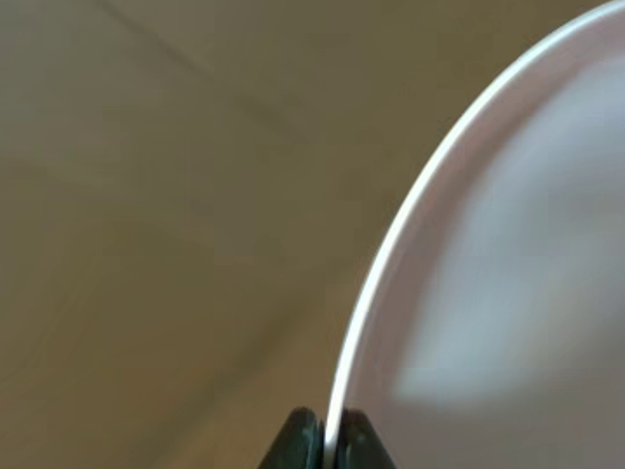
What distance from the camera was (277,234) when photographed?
59.4 centimetres

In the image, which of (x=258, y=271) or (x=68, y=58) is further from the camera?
(x=258, y=271)

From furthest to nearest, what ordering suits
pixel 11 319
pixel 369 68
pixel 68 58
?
pixel 11 319
pixel 369 68
pixel 68 58

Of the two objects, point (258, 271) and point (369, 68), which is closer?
point (369, 68)

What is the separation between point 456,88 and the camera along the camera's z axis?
538 millimetres

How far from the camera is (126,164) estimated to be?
51.5 cm

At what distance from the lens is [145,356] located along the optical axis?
66.1 cm

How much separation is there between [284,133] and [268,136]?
15 millimetres

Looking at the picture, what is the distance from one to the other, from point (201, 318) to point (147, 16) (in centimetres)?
32.9

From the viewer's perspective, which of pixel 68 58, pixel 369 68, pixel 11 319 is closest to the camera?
pixel 68 58

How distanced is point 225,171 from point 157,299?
170 mm

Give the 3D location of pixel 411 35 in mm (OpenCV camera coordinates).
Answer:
(88, -176, 499)

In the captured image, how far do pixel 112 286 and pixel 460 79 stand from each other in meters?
0.406

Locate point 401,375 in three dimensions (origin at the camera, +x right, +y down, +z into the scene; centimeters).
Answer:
(1.5, 2.4, 9.5)

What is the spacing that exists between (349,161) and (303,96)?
84 millimetres

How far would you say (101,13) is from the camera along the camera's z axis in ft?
1.431

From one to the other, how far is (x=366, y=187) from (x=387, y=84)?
0.360 feet

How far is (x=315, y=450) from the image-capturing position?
7.9 centimetres

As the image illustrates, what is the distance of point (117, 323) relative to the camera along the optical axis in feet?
2.040

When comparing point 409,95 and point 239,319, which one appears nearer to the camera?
point 409,95

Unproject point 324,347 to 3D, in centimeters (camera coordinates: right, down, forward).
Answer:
(1.3, 12.0, 60.0)

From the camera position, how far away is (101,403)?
0.693m

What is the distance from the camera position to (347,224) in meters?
0.605
